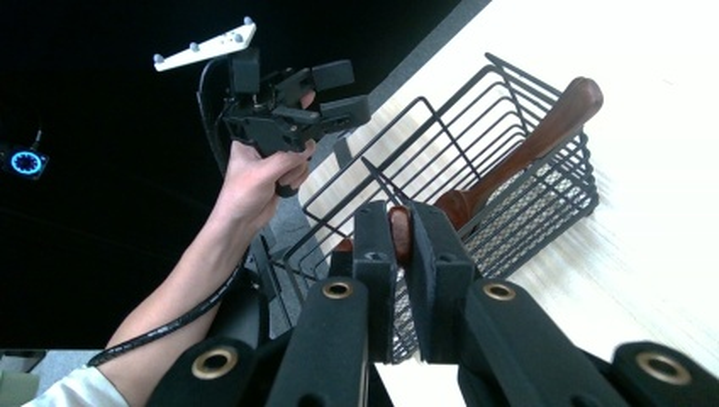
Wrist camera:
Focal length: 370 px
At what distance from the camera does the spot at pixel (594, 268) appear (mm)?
273
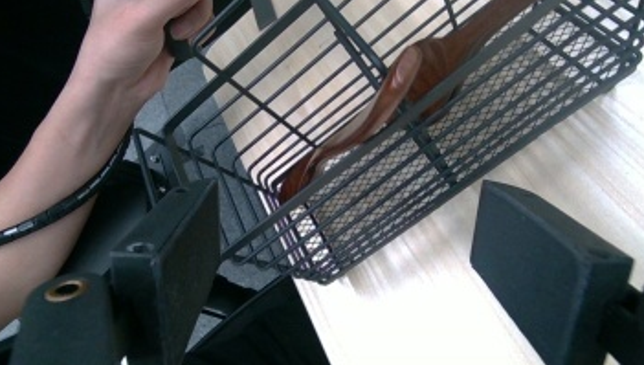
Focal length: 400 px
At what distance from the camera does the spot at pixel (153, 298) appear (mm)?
67
